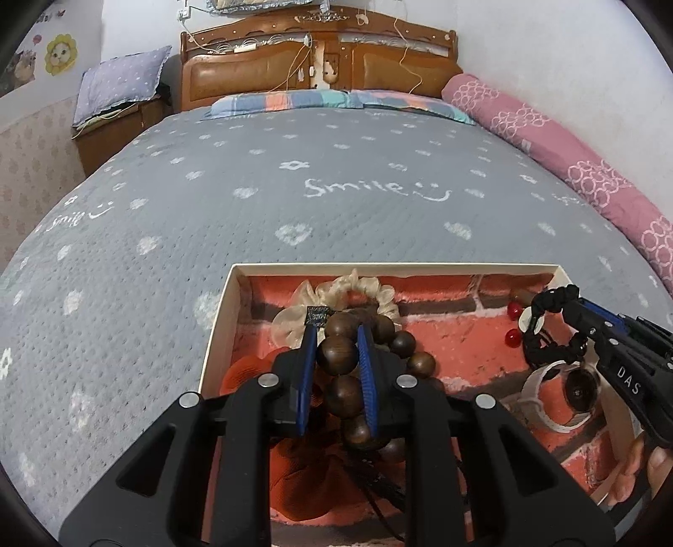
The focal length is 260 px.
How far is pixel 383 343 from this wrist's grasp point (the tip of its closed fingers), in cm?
4.2

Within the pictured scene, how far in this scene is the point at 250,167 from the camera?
17.12 inches

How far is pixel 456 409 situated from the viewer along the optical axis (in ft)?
0.210

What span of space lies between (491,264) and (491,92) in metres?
1.398

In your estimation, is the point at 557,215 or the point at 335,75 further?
the point at 335,75

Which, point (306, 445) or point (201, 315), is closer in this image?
point (306, 445)

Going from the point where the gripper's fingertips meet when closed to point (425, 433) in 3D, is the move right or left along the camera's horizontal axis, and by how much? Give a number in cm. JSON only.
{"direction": "right", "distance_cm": 2.2}

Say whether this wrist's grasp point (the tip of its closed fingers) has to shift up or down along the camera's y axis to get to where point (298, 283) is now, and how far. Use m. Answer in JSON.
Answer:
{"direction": "up", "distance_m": 0.023}

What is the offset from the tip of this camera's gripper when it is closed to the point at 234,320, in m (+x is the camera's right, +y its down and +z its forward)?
(-0.073, 0.003, 0.044)

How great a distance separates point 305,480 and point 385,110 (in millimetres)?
1236

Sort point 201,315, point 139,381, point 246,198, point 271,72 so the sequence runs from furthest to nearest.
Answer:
point 271,72 → point 246,198 → point 201,315 → point 139,381

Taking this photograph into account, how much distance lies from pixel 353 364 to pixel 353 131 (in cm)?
69.6

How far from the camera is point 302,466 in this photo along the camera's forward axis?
0.090 meters

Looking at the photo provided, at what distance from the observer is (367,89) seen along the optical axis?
124.2cm

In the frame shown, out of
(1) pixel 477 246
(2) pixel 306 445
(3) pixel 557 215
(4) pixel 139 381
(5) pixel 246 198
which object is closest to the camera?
(2) pixel 306 445

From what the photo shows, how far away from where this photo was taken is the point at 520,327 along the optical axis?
0.178 m

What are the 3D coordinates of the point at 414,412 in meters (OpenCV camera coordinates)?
(0.021, 0.039, 0.061)

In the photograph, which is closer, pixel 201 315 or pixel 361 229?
pixel 201 315

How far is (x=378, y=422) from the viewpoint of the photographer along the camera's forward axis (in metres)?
0.062

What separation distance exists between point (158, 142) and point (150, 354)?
825 mm

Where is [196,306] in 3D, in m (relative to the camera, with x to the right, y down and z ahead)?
(-0.122, 0.033, 0.201)

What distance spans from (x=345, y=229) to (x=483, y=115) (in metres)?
1.220

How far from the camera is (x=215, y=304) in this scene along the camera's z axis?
205mm

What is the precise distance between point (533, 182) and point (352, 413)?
2.347 feet

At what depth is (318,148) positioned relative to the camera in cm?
52.0

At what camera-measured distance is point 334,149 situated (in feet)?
1.690

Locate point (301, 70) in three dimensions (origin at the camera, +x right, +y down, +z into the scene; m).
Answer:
(-0.197, -1.104, 1.140)
